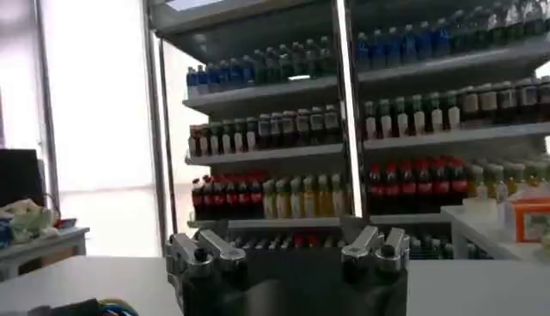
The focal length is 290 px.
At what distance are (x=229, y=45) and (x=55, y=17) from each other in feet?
6.884

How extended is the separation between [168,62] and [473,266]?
8.027ft

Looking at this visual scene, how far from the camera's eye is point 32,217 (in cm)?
122.7

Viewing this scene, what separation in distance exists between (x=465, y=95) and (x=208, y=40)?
4.555ft

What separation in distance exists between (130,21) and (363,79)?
217.5cm

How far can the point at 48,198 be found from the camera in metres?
2.736

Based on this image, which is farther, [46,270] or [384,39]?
[384,39]

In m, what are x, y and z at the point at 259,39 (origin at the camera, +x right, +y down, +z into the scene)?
(-0.113, -0.731, 1.680)

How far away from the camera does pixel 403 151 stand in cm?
158.9

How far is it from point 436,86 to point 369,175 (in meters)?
0.658

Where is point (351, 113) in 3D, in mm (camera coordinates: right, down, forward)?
(326, -220, 1259)

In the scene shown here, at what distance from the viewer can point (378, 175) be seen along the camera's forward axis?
1363 mm

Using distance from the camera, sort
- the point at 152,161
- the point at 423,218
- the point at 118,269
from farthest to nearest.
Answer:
1. the point at 152,161
2. the point at 423,218
3. the point at 118,269

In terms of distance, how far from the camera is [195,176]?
2.315m

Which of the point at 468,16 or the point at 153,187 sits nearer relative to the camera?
the point at 468,16

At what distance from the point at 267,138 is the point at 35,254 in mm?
1144

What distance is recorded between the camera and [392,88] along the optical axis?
1442 millimetres

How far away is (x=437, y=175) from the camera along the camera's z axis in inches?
50.65

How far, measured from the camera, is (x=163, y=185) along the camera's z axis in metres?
2.392

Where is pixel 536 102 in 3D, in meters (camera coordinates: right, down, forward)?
(1.109, -0.261, 1.209)

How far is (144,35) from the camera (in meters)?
2.397

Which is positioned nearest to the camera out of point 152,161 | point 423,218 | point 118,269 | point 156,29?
point 118,269

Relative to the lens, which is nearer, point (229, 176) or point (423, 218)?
point (423, 218)
